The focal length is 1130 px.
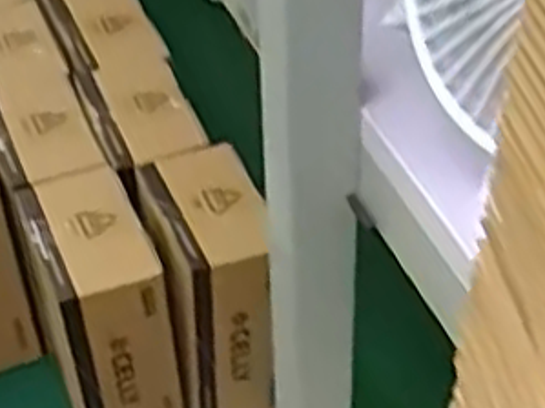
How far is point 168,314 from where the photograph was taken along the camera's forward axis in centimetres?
86.4

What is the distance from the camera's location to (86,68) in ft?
3.48

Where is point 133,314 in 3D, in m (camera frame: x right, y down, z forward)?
(-0.106, 0.084, 0.855)

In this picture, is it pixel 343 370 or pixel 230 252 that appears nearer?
pixel 343 370

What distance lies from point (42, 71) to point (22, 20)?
0.280ft

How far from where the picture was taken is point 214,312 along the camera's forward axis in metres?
0.87

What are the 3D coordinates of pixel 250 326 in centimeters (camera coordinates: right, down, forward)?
(-1.8, 9.9, 90.6)

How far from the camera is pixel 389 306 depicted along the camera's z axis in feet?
2.15

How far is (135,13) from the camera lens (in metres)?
1.10

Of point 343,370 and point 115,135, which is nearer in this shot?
point 343,370

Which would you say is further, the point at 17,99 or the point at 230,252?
the point at 17,99

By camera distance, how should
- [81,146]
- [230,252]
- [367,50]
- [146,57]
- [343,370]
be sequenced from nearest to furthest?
[367,50], [343,370], [230,252], [81,146], [146,57]

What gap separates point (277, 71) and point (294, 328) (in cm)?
18.9

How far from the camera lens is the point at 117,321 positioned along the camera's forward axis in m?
0.85

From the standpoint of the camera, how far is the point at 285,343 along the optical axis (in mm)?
677

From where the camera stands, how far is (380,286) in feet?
2.10

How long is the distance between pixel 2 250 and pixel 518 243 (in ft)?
2.42

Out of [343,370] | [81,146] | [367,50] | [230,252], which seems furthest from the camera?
[81,146]

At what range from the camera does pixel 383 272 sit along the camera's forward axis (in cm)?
62.6

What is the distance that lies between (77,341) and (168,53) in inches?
13.50

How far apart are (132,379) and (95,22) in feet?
1.21

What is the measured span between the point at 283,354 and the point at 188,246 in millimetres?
203

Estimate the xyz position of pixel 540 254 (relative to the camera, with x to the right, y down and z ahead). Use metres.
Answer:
(0.066, 0.012, 0.276)
